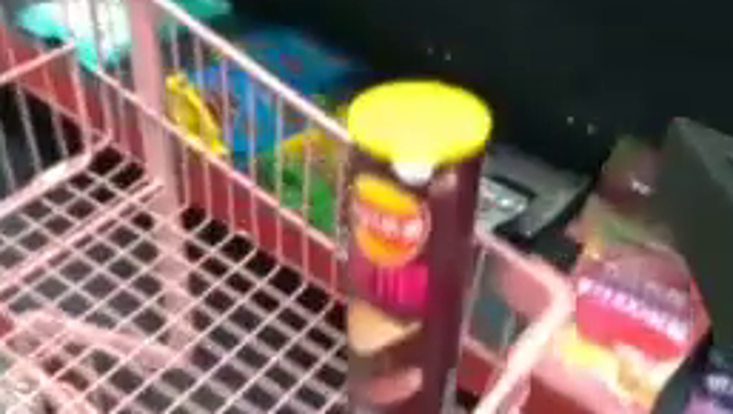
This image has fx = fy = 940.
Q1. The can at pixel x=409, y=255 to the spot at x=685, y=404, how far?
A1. Approximately 14.2in

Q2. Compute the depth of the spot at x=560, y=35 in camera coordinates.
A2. Approximately 36.4in

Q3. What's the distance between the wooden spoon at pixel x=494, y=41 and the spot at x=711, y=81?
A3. Can't see any wooden spoon

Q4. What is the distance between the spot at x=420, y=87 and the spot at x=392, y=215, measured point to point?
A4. Approximately 2.8in

